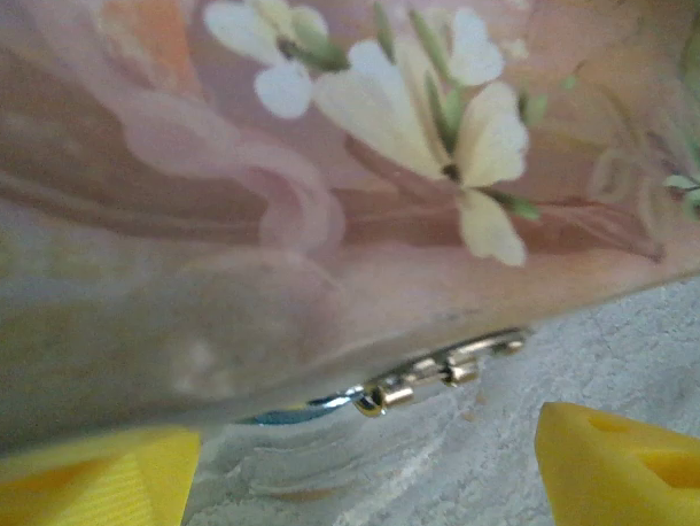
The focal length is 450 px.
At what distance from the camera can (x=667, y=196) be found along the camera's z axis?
6.4 cm

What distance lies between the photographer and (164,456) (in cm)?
8.1

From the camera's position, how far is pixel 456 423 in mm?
140

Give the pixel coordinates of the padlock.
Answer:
[418,385]

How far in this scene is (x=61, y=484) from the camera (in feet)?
0.202

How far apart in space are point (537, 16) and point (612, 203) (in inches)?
1.10

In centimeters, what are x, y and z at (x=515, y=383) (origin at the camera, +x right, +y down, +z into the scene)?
(5.8, 4.2, 15.5)

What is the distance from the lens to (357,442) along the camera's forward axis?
12.4 cm

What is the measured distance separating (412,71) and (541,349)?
0.143 metres

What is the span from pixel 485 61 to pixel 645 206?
3.1cm

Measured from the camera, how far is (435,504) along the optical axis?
131 mm

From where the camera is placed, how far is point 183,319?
0.034m

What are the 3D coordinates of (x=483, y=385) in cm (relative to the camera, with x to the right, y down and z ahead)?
(4.4, 4.1, 14.9)

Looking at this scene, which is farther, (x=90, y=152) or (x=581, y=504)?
(x=581, y=504)

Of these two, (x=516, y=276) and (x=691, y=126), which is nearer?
(x=516, y=276)

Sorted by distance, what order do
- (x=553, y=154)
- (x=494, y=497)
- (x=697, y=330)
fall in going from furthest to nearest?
(x=697, y=330) → (x=494, y=497) → (x=553, y=154)

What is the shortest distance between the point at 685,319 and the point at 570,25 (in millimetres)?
209

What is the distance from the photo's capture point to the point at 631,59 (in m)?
0.070
